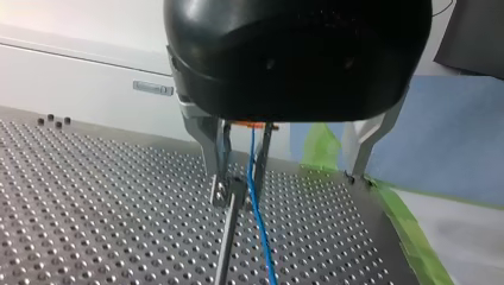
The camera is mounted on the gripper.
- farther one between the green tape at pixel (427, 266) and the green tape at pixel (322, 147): the green tape at pixel (322, 147)
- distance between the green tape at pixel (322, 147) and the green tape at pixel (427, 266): 29.8 cm
